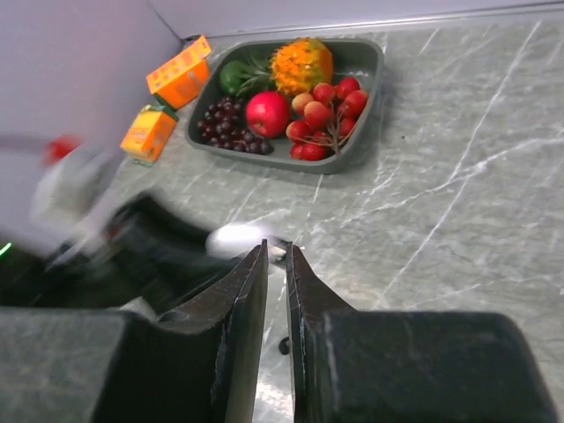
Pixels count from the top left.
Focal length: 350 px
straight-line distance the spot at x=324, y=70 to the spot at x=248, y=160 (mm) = 202
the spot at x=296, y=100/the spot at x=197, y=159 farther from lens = spot at x=197, y=159
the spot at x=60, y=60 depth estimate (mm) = 695
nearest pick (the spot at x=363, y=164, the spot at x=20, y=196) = spot at x=363, y=164
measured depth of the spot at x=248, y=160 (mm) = 620
